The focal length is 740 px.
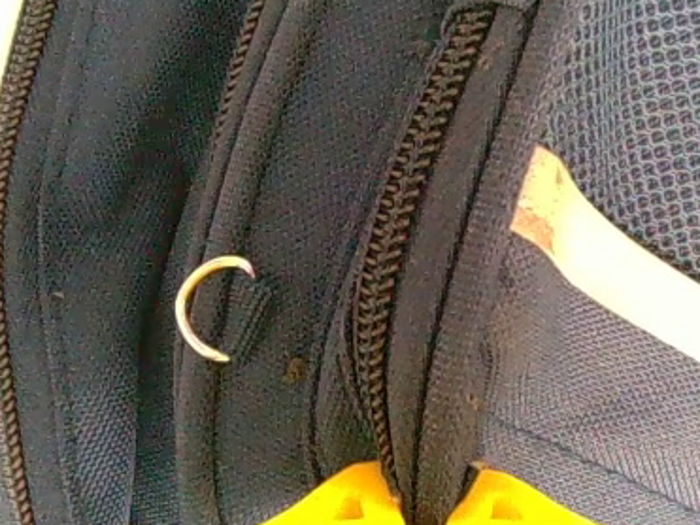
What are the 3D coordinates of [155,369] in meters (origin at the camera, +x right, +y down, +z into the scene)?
(-0.030, 0.016, 0.119)

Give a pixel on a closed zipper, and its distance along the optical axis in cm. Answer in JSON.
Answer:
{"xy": [406, 193], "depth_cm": 8.3}

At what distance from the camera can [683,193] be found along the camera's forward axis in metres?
0.096

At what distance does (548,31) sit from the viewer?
0.257 ft

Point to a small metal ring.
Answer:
[214, 304]

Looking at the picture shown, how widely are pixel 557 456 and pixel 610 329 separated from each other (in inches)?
0.87

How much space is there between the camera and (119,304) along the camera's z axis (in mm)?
117

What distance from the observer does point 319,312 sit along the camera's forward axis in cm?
10.5

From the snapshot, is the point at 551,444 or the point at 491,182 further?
the point at 551,444

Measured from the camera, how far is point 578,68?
8.8cm

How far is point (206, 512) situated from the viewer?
0.116 metres

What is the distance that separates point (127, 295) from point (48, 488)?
30 mm

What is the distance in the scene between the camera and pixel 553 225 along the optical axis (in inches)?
3.75

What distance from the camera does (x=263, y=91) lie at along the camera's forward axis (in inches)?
3.95

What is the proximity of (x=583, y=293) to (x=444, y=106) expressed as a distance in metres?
0.036

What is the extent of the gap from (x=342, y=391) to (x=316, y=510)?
2.1cm

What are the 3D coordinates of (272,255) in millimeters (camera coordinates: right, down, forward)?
(-11, -1, 105)
